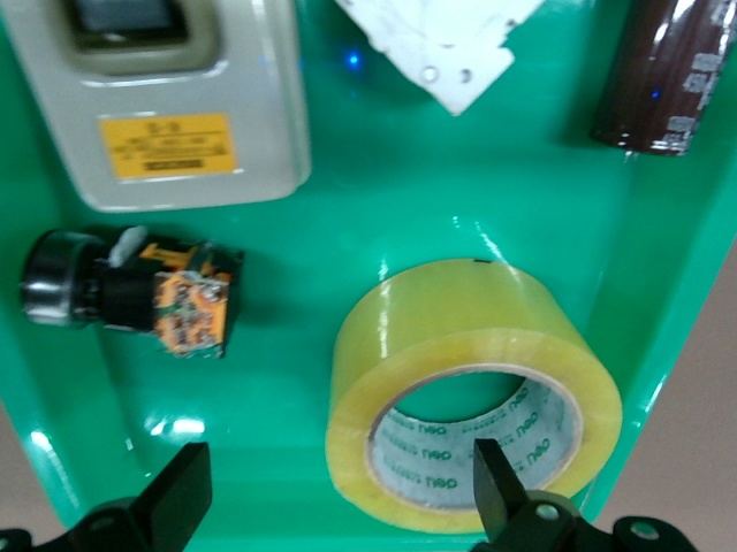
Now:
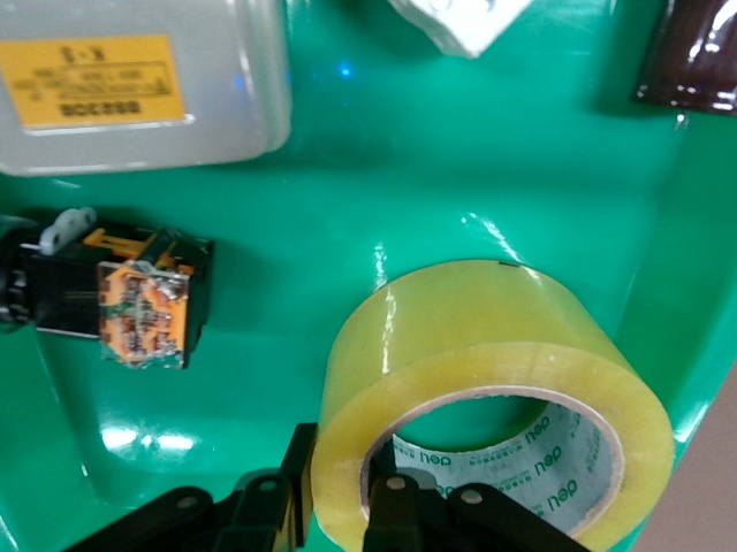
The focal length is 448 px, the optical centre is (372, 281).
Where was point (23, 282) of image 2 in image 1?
[95, 288]
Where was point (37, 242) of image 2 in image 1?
[107, 256]
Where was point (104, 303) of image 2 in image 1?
[158, 305]
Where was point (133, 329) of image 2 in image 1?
[180, 326]
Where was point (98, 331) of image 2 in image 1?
[152, 328]
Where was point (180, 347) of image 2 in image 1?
[219, 340]
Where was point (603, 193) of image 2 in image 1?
[572, 210]
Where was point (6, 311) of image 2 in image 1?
[81, 311]
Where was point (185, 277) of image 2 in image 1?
[225, 283]
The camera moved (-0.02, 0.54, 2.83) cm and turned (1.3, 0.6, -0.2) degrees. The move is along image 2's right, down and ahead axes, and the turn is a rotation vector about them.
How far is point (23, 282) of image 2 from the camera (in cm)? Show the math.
Same point in image 1: (95, 288)
Lens distortion: small
With the camera's turn undone = (95, 288) rotated by (-1.3, -0.6, 0.2) degrees = (88, 297)
Disparity in x = 88 - 23 = 65 px
Pixels from centre = 88 - 372 = -284 px
Depth = (focal length · move right - pixels from centre · move ahead) / disparity = (448 · (-0.02) - (-284) · 2.83) / 65 = (-8.96 - (-803.72)) / 65 = 794.76 / 65 = 12.2 cm
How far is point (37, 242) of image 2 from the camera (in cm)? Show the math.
Same point in image 1: (107, 256)
Lens distortion: small
With the camera's turn undone = (107, 256) rotated by (-1.3, -0.6, 0.2) degrees = (101, 265)
Disparity in x = 101 - 37 = 64 px
Pixels from centre = 101 - 372 = -271 px
Depth = (focal length · move right - pixels from centre · move ahead) / disparity = (448 · (-0.02) - (-271) · 2.83) / 64 = (-8.96 - (-766.93)) / 64 = 757.97 / 64 = 11.8 cm
